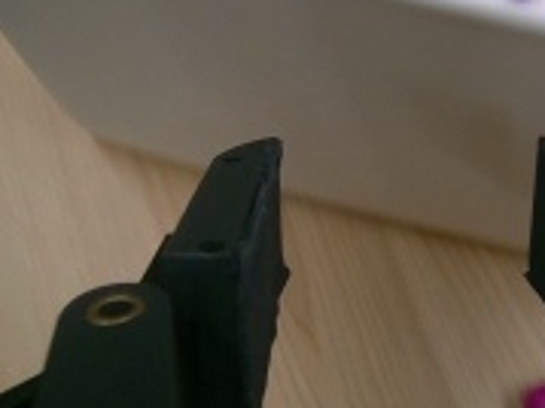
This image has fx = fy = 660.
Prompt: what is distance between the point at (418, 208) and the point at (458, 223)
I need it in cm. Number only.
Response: 1.6

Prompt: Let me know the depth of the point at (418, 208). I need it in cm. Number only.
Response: 22.6

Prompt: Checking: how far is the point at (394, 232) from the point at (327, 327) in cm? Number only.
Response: 4.3

